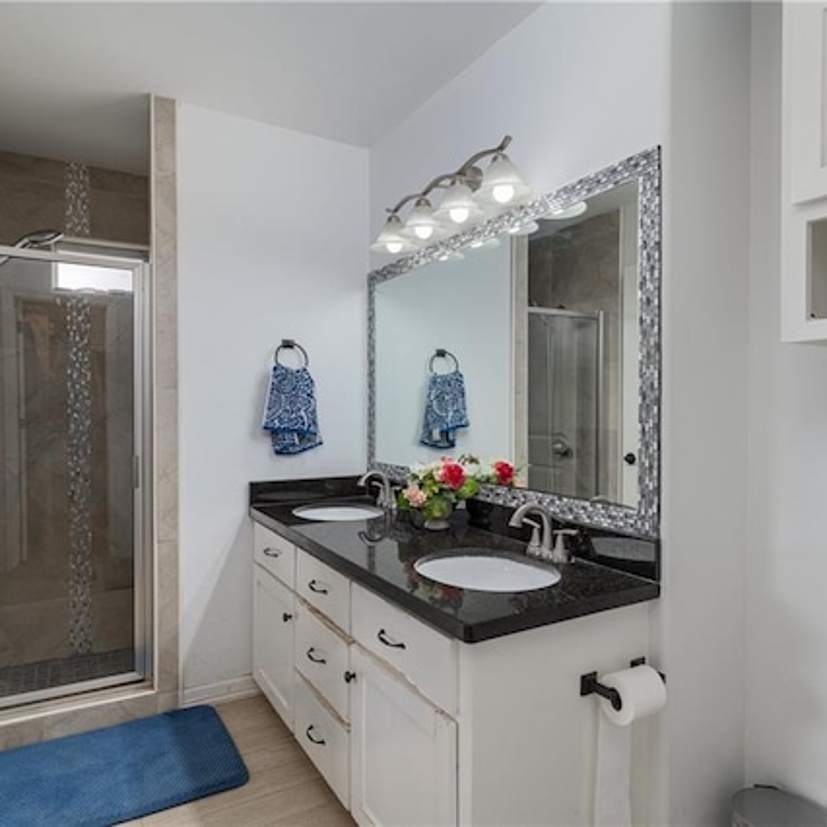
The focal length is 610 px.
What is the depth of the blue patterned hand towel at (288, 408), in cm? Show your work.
Endpoints: (278, 361), (289, 455)
Physical span ≈ 41.3 cm
Apparent span = √((289 − 278)² + (455 − 361)²) = 95 px
Distance from the camera = focal length × physical span ÷ apparent span = 610 × 41.3 ÷ 95 = 265.2 cm
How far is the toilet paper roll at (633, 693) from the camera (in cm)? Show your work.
Endpoints: (599, 699), (667, 698)
Physical span ≈ 15.1 cm
Apparent span = √((667 − 599)² + (699 − 698)²) = 68 px
Distance from the camera = focal length × physical span ÷ apparent span = 610 × 15.1 ÷ 68 = 135.5 cm
